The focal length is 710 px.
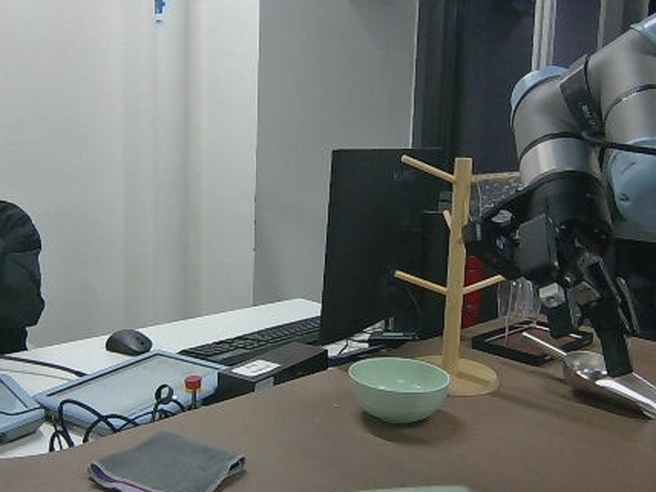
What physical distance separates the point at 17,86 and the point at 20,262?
4.114 ft

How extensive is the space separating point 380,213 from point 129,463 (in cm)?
65.1

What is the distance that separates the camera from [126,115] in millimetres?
2861

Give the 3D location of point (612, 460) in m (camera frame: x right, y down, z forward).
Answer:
(0.334, 0.253, 0.846)

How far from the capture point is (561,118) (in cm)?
73.8

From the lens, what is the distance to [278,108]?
8.710 feet

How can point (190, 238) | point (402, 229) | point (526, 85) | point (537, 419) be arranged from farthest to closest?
point (190, 238) → point (402, 229) → point (537, 419) → point (526, 85)

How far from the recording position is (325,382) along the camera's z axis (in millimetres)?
1071

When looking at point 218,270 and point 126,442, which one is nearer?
point 126,442

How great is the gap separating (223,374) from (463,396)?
0.407m

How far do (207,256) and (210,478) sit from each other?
212.8 centimetres

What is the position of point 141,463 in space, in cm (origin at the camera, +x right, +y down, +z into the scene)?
(-20.2, 23.6, 76.8)

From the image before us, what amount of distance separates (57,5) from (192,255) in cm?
106.3

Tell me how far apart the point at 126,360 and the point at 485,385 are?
0.671 meters

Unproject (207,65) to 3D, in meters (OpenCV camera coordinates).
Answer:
(-0.459, -0.690, 2.708)

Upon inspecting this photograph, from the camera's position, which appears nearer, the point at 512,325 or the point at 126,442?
the point at 126,442

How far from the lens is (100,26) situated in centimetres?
271.7

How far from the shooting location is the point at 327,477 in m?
0.774

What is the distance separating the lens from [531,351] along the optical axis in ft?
4.002

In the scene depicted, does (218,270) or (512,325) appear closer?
(512,325)

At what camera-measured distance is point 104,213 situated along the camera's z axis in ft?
9.409

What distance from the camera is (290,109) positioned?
8.866 feet

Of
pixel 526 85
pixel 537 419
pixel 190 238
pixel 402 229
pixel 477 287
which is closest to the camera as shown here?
pixel 526 85
